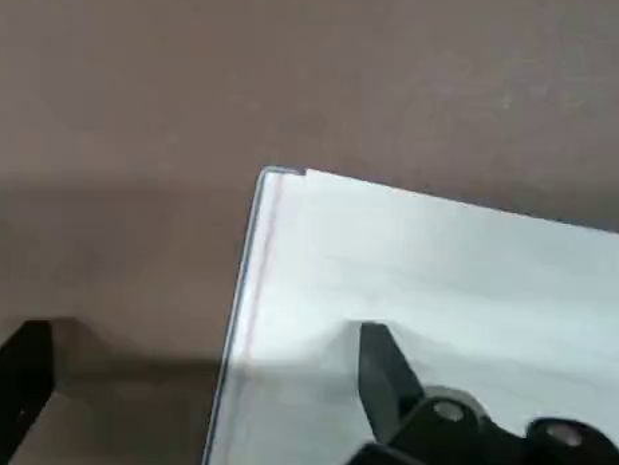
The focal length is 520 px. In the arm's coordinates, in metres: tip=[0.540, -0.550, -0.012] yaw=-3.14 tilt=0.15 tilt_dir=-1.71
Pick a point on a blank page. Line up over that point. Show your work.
Blank page: at (525, 314)
Spot straight below the gripper: (208, 330)
Offset right in the picture ≈ 0.087 m
Offset up in the picture ≈ 0.009 m
Picture right, in the arm's axes = (cos(yaw), sin(yaw)) = (cos(-3.14), sin(-3.14)) = (-1.000, -0.002)
Picture up, in the arm's axes = (-sin(yaw), cos(yaw)) = (0.002, -1.000)
Move = offset right × picture right + offset up × picture up = 0.087 × (-1.000, -0.002) + 0.009 × (0.002, -1.000) = (-0.087, -0.009) m
Target = tip + move = (0.540, -0.550) + (-0.087, -0.009) = (0.453, -0.559) m
Distance to move = √((-0.087)² + (-0.009)²) = 0.087 m
Lined up already (within 0.02 m)? 0.087 ≥ 0.02, so no
